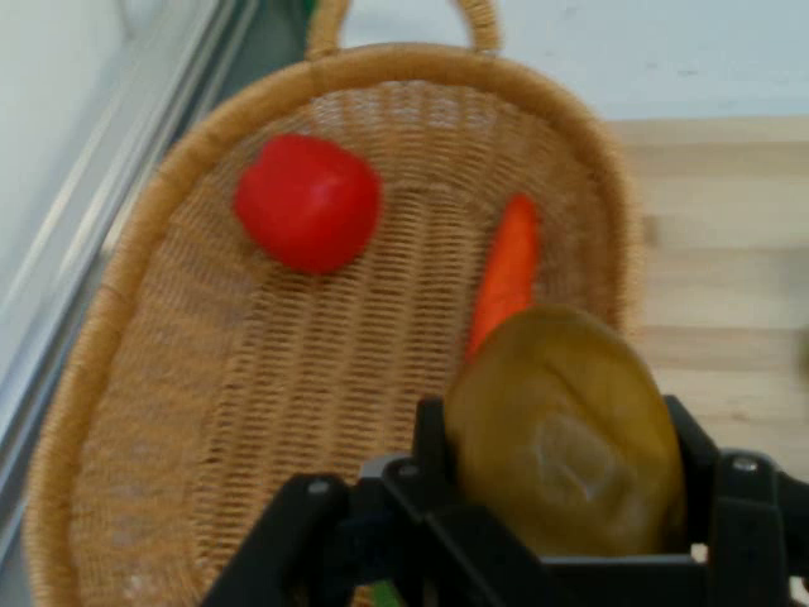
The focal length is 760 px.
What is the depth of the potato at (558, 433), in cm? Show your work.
Actual size ≈ 4.4 cm
Endpoints: (452, 444), (671, 422)
Size in the image = √((671 − 452)² + (444 − 422)²) = 220 px
Distance from the camera = focal length × actual size / size in the image = 760 × 4.4 / 220 = 15.2 cm
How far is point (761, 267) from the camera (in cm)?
39.7
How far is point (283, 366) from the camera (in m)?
0.421
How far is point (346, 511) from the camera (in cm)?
13.1
